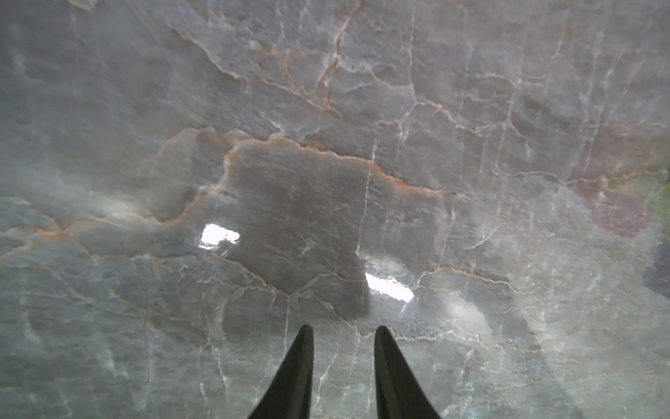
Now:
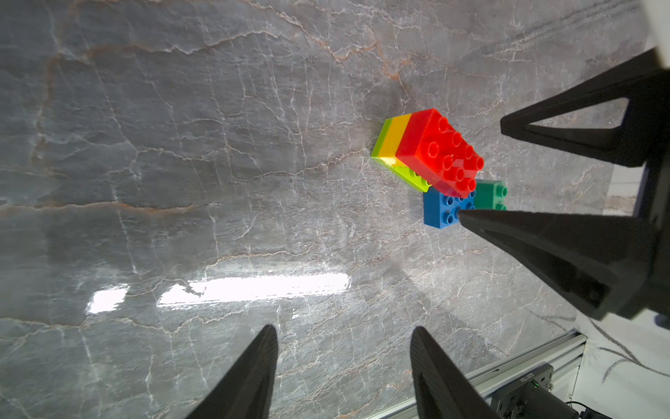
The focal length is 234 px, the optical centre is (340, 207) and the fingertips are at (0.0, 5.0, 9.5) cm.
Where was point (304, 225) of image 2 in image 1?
[543, 257]
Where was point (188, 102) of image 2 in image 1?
[492, 48]
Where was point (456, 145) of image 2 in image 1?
out of view
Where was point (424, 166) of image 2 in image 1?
out of view
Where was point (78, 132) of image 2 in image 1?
[370, 61]
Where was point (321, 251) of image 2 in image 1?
[546, 298]
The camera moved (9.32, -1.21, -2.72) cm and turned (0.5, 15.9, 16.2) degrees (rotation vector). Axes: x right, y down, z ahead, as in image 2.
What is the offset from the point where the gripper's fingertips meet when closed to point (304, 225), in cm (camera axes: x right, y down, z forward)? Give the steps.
Match in image 1: (543, 257)
Lens distortion: small
With the camera's turn undone = (543, 257) rotated by (-0.5, -15.9, -16.2) degrees = (455, 210)
Shift in x = 455 - 304 = 151 px
Pixels from centre = 455 - 340 = 115 px
Depth = (focal length * move right - pixels from centre * move ahead) / shift = (234 * 9.32 - 115 * (-2.72)) / 151 = (2180.88 - (-312.8)) / 151 = 2493.68 / 151 = 16.5 cm
Right of the camera = (x - centre x) * depth / focal length = (304 - 340) * 16.5 / 234 = -2.5 cm
Down from the camera = (y - centre y) * depth / focal length = (225 - 207) * 16.5 / 234 = 1.3 cm
From the fingertips = (right, down, depth) - fingertips = (-2.5, 1.3, 16.5) - (0.0, 5.0, 9.5) = (-2.5, -3.7, 7.0) cm
Would the fingertips close on that exact spot? no
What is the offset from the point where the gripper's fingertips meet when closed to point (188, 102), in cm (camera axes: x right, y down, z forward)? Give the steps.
Match in image 1: (492, 48)
Lens distortion: small
With the camera's turn undone = (492, 48) rotated by (-0.5, -15.9, -16.2) degrees = (370, 43)
Shift in x = 370 - 188 = 182 px
Pixels from centre = 370 - 340 = 30 px
Depth = (focal length * move right - pixels from centre * move ahead) / shift = (234 * 9.32 - 30 * (-2.72)) / 182 = (2180.88 - (-81.6)) / 182 = 2262.48 / 182 = 12.4 cm
Right of the camera ~ -8.1 cm
Down from the camera ~ -5.2 cm
From the fingertips = (right, down, depth) - fingertips = (-8.1, -5.2, 12.4) - (0.0, 5.0, 9.5) = (-8.1, -10.2, 2.9) cm
Would the fingertips close on that exact spot? no
